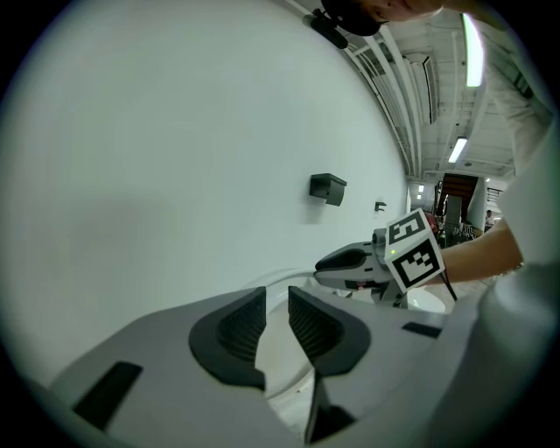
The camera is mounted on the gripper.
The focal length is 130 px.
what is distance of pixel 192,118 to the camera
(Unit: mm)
292
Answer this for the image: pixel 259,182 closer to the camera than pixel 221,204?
no
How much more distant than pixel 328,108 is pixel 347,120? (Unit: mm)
129
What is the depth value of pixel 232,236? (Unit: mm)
438
